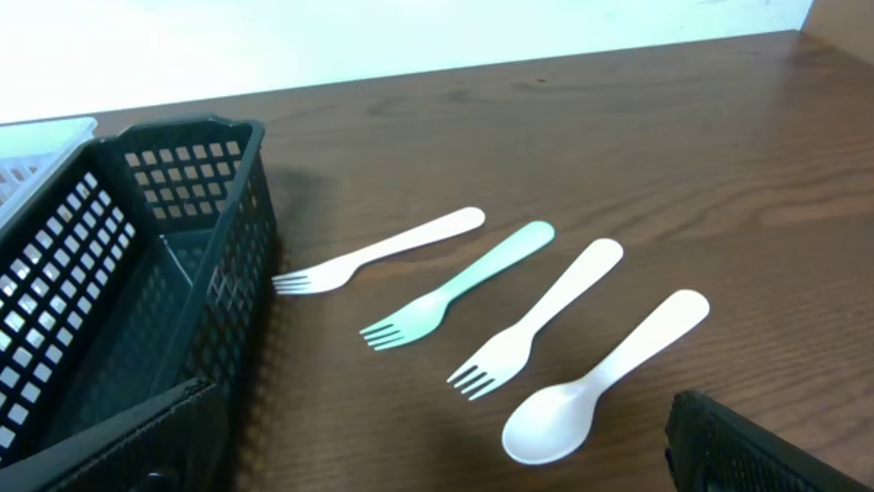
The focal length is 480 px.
Q: To center the gripper's aim on the spoon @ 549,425, which vertical direction in the camera picture?
A: Down, in the camera frame.
Q: How far does the arm still need to advance before the fingertips are even with the teal fork @ 415,318?
A: Close to 18 cm.
Q: Where is the spoon left-right relative to the gripper fingers, and how far?
A: It's 5 cm right.
Q: Please report the distance between the lens and the black basket @ 127,260.
A: It's roughly 34 cm from the lens.
